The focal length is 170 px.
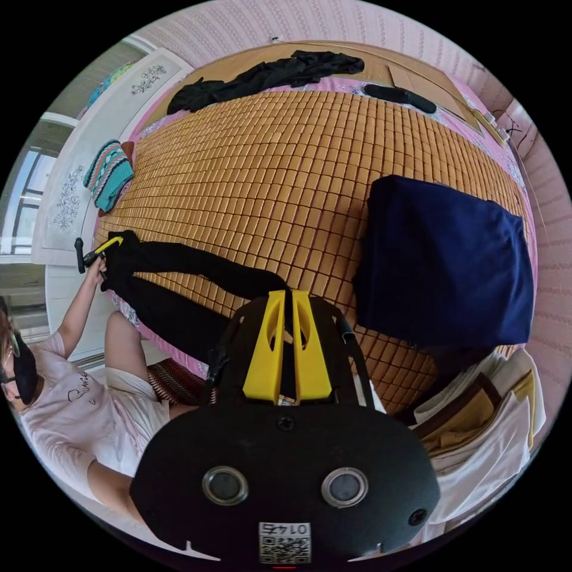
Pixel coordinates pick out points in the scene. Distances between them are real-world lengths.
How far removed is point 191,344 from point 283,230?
0.287 metres

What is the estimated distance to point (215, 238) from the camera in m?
0.299

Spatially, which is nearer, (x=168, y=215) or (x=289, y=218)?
(x=289, y=218)

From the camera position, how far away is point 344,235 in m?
0.243

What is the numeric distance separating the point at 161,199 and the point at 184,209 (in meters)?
0.124

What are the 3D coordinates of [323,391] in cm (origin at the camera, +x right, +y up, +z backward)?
(1.4, -3.8, -5.8)

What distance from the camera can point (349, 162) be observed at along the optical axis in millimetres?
233

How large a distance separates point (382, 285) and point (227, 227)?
277 millimetres

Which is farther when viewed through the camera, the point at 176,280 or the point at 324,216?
the point at 176,280

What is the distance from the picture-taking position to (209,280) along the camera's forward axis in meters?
0.304

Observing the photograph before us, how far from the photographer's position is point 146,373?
1.421 feet

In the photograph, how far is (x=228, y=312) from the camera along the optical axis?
29.3 centimetres

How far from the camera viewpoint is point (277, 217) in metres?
0.267

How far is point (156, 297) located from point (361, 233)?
45.1 cm

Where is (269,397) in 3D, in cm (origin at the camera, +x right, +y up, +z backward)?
(-0.7, -4.0, -5.7)

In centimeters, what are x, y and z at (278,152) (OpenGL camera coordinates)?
(-1.9, 27.4, -26.1)

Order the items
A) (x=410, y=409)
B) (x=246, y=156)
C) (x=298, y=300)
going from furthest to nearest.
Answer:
1. (x=246, y=156)
2. (x=410, y=409)
3. (x=298, y=300)

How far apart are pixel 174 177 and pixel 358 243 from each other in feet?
1.604

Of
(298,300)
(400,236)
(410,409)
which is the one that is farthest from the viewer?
(410,409)

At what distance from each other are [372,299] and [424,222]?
0.110 metres

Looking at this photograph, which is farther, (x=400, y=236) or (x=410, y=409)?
(x=410, y=409)

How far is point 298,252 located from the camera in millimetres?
260

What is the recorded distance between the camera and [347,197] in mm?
238
